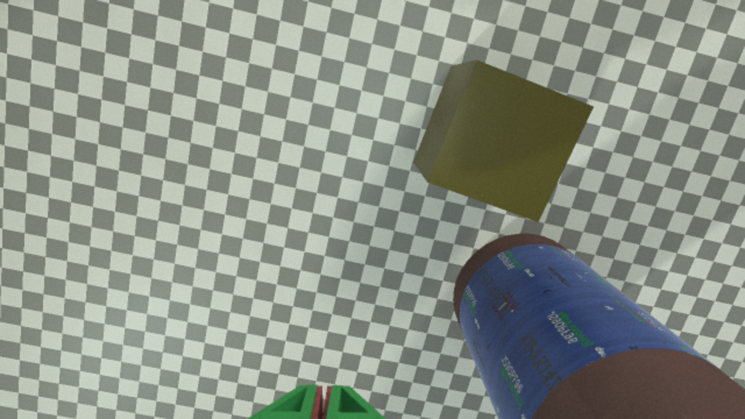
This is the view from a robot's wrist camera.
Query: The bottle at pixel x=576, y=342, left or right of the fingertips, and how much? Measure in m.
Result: right 0.07
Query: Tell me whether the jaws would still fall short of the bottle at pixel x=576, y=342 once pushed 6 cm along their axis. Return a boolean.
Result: false
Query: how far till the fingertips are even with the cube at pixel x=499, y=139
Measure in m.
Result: 0.07
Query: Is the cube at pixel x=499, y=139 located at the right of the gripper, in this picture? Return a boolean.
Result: true
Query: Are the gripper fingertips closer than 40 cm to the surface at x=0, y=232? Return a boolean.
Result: true
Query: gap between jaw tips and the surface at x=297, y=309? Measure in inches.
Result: 5
